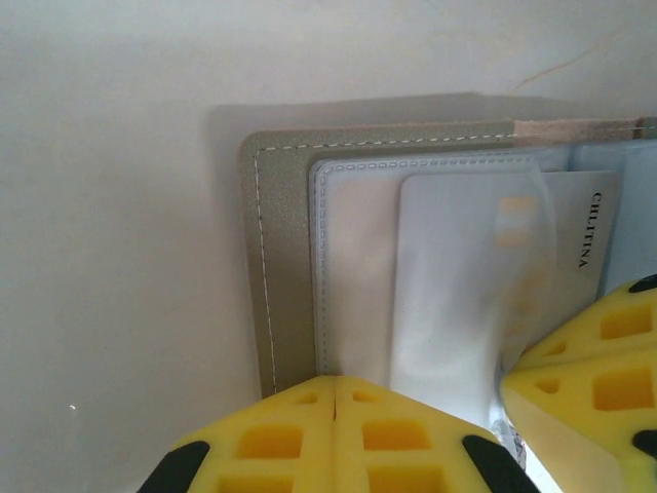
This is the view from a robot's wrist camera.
Between the surface at column 590, row 256 and the surface at column 67, row 168, which is further from where the shot was taken?
(A) the surface at column 590, row 256 (B) the surface at column 67, row 168
(A) the surface at column 590, row 256
Is the card holder near column 279, row 258 less than 16 cm out from the lens?
(A) No (B) Yes
(B) Yes
What's the range from the camera to the surface at column 80, row 253?
(A) 15 cm (B) 4 cm (C) 7 cm
(C) 7 cm
Range to the surface at column 140, row 184?
(A) 14 cm (B) 25 cm (C) 7 cm
(C) 7 cm
The surface at column 82, row 99 is how far from the camera?
(A) 3 cm (B) 7 cm (C) 2 cm
(B) 7 cm
How far does the surface at column 189, row 298 lie from the point of view of this shot?
(A) 4 cm (B) 8 cm
(B) 8 cm
Report the depth value at the surface at column 592, row 244.
(A) 15 cm (B) 6 cm (C) 4 cm (D) 9 cm
(D) 9 cm
